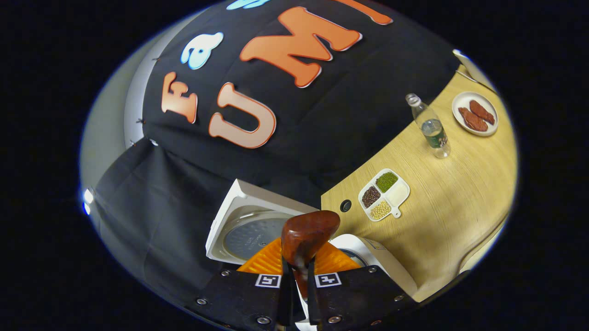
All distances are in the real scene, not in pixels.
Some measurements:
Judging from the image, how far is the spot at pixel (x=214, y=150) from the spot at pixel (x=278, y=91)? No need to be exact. Best guess: 503 millimetres.
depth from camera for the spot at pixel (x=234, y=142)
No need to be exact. Estimated at 677 millimetres.
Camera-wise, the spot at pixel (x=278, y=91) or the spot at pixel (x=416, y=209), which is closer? The spot at pixel (x=416, y=209).
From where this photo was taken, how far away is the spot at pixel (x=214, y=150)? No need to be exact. I'd say 723 millimetres.
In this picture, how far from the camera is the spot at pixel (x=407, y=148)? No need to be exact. 411 millimetres.
